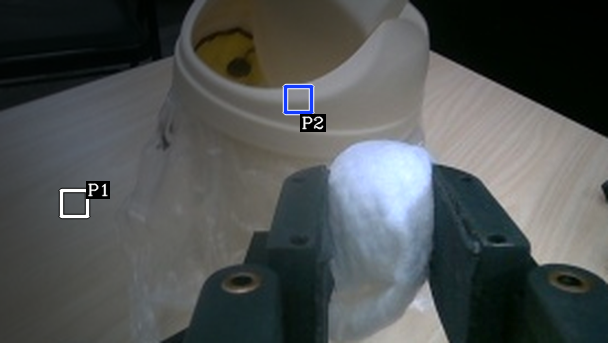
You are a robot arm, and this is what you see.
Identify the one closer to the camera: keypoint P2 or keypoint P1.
Keypoint P2, I think.
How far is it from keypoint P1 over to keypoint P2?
Around 0.213 m, point to point.
